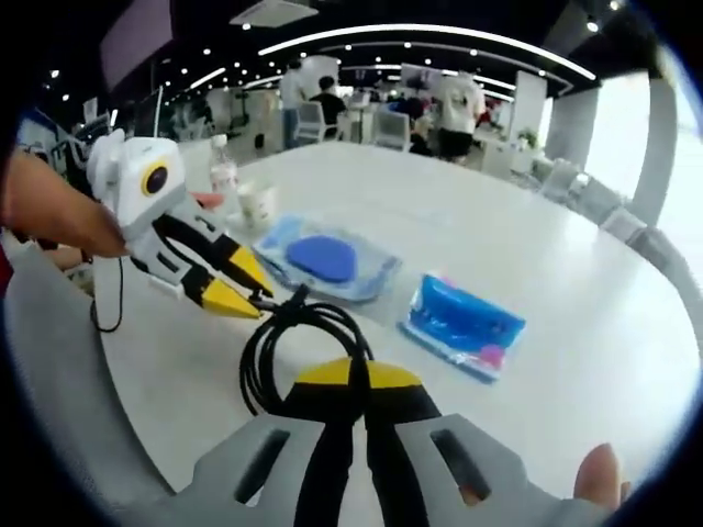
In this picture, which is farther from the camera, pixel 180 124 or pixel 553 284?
pixel 180 124

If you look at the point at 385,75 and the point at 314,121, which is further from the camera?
the point at 385,75

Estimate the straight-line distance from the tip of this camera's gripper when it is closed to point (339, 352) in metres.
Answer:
0.111

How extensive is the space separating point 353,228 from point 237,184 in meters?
0.250

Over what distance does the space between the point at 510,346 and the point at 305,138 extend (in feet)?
10.386

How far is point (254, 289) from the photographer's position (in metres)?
0.185

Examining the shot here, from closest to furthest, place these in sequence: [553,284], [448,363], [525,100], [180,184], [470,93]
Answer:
[180,184] < [448,363] < [553,284] < [470,93] < [525,100]

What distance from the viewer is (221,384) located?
0.180m

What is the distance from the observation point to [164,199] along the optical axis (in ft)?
0.452

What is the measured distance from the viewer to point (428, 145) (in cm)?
235.4

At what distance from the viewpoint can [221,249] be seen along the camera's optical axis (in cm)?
17.2

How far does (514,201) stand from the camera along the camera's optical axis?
0.624 meters

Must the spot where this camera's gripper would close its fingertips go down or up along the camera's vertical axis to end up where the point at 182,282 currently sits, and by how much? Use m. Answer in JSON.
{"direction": "up", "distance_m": 0.037}

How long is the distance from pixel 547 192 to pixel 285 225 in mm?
2482

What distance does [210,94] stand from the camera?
3.324 meters

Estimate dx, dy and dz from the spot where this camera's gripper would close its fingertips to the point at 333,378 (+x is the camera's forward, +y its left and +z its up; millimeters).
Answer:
(-41, 21, 6)

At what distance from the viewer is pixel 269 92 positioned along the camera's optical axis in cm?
359.6

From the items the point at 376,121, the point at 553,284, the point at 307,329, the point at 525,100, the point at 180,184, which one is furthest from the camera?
the point at 525,100

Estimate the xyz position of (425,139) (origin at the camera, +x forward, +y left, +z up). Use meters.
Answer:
(2.328, -0.785, 1.352)

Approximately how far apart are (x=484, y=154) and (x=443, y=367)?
3002mm

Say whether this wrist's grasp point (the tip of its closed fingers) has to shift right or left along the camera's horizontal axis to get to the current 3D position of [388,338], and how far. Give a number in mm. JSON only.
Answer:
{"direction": "right", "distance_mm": 23}

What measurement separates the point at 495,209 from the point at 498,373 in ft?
1.614

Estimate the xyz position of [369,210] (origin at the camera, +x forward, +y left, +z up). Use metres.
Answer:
(0.479, -0.027, 0.101)

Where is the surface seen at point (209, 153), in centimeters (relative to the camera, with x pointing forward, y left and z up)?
(162.7, 131.9, 94.7)

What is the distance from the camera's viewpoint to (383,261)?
1.070ft

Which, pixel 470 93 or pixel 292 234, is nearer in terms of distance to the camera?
pixel 292 234

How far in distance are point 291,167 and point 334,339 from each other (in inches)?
26.00
